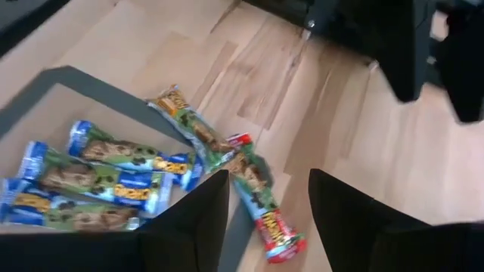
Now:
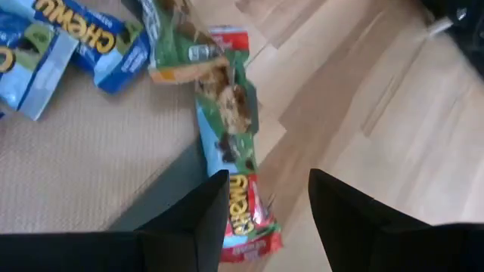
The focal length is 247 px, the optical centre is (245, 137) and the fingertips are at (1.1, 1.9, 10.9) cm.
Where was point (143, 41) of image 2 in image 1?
[198, 159]
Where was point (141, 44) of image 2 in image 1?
[198, 161]
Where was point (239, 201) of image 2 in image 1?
[273, 226]
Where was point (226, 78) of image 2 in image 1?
[245, 163]
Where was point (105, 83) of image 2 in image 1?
[188, 187]
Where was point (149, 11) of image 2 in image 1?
[196, 143]
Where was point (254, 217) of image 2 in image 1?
[285, 233]
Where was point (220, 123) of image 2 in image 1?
[249, 188]
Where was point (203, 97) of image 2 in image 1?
[236, 177]
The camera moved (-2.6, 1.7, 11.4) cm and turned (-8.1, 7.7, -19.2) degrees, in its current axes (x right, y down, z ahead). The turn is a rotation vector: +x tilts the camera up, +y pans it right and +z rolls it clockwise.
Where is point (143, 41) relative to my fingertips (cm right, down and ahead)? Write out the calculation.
Same point in image 1: (198, 159)
Lens distortion: small
Corrected for the turn = (198, 159) rotated by (8.1, -7.7, 19.2) degrees = (164, 102)
Disparity in y = 102 - 41 = 61 px
Pixels from centre = 102 - 137 = -35 px
Depth = (focal length · move down - pixels from centre · move ahead) / disparity = (247 · 1.7 - (-35) · 11.4) / 61 = (419.9 - (-399)) / 61 = 818.9 / 61 = 13.4 cm
Right of the camera = (x - centre x) · depth / focal length = (143 - 245) · 13.4 / 247 = -5.5 cm
Down from the camera = (y - centre y) · depth / focal length = (41 - 137) · 13.4 / 247 = -5.2 cm
Offset = (right, down, depth) - fingertips = (-5.5, -5.2, 13.4) - (1.1, 1.9, 10.9) = (-6.6, -7.1, 2.5) cm
If I closed now, would that point be between the fingertips? no
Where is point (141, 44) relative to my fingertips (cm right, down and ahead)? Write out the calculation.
Same point in image 1: (198, 161)
Lens distortion: small
Corrected for the turn = (198, 161) rotated by (8.1, -7.7, 19.2) degrees = (163, 104)
Disparity in y = 104 - 44 = 60 px
Pixels from centre = 104 - 137 = -33 px
Depth = (focal length · move down - pixels from centre · move ahead) / disparity = (247 · 1.7 - (-33) · 11.4) / 60 = (419.9 - (-376.2)) / 60 = 796.1 / 60 = 13.3 cm
Right of the camera = (x - centre x) · depth / focal length = (141 - 245) · 13.3 / 247 = -5.6 cm
Down from the camera = (y - centre y) · depth / focal length = (44 - 137) · 13.3 / 247 = -5.0 cm
Offset = (right, down, depth) - fingertips = (-5.6, -5.0, 13.3) - (1.1, 1.9, 10.9) = (-6.7, -6.9, 2.4) cm
If I closed now, would that point be between the fingertips? no
